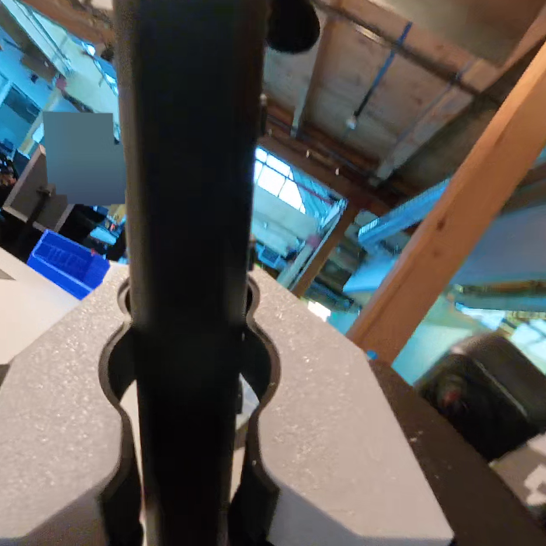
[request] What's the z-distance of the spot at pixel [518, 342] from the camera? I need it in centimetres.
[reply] Approximately 414.4 cm.
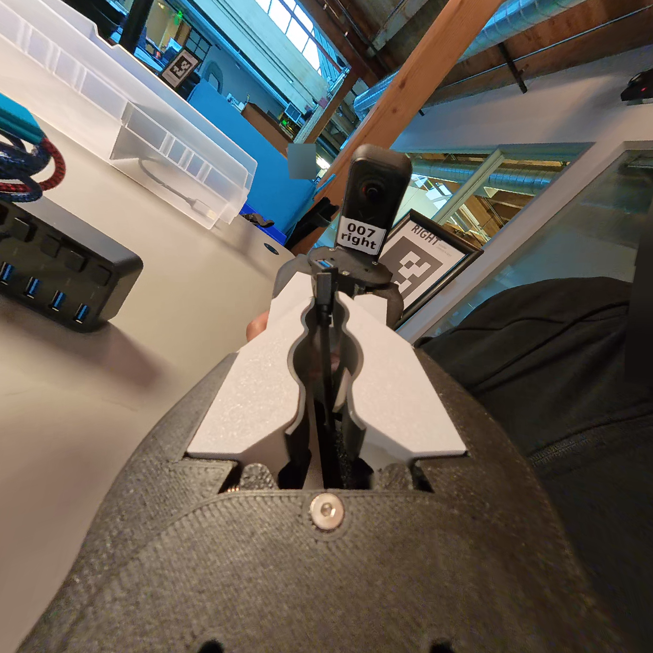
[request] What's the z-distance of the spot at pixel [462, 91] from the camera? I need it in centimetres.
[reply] Approximately 395.5 cm.
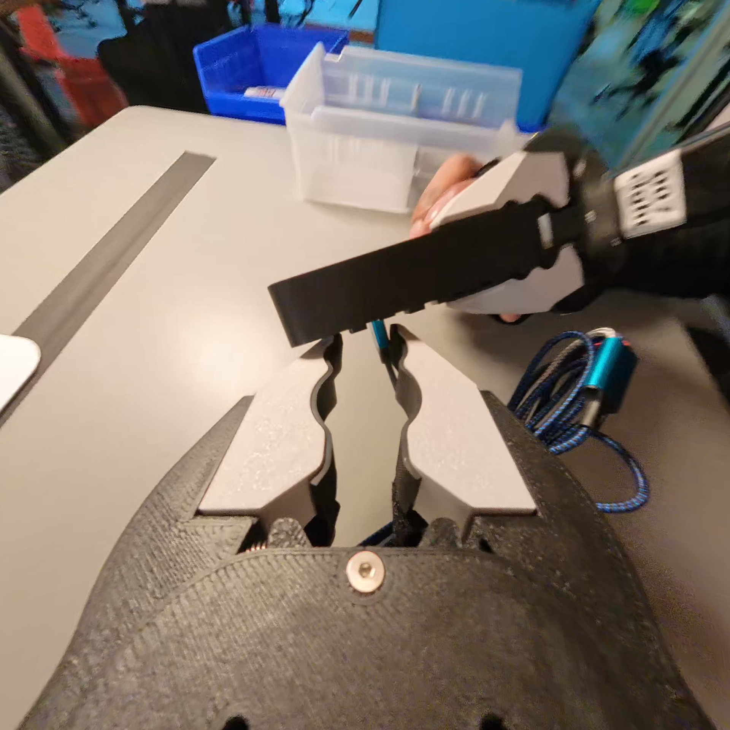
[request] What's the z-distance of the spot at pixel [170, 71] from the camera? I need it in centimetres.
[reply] Approximately 156.2 cm.
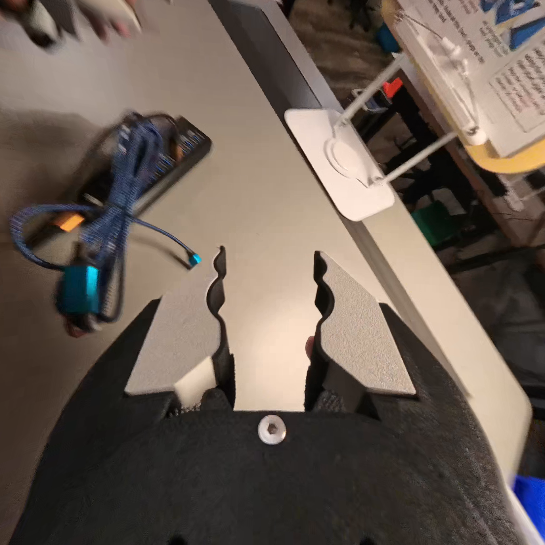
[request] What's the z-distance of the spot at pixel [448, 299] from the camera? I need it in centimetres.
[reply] Approximately 43.2 cm.
